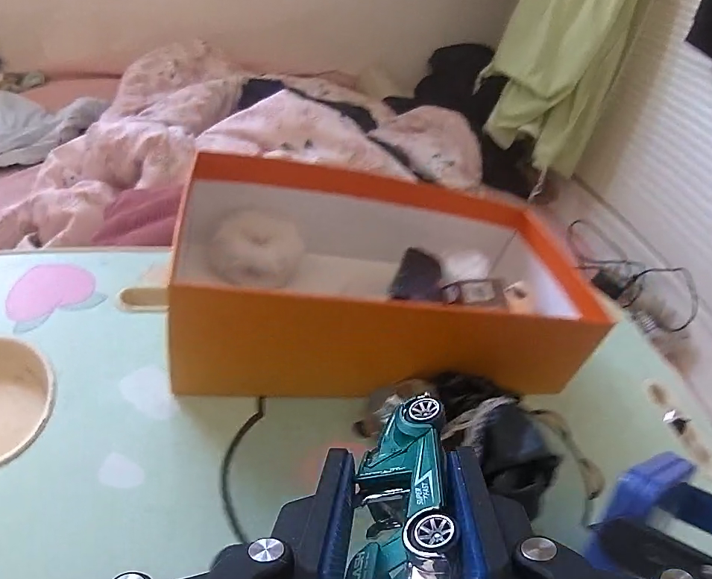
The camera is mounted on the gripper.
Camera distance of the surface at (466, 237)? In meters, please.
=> around 0.325 metres
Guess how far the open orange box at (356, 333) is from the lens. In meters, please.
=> around 0.197 metres
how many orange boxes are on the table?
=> There is one orange box on the table.
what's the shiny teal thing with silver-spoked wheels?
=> It's a toy car.
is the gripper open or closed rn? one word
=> Closed
